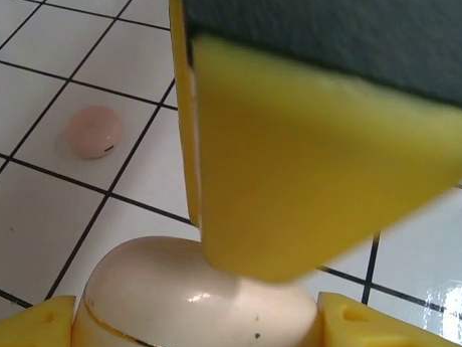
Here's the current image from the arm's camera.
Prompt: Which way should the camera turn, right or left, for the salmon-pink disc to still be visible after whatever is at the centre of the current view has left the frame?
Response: left

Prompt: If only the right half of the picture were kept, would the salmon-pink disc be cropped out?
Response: yes

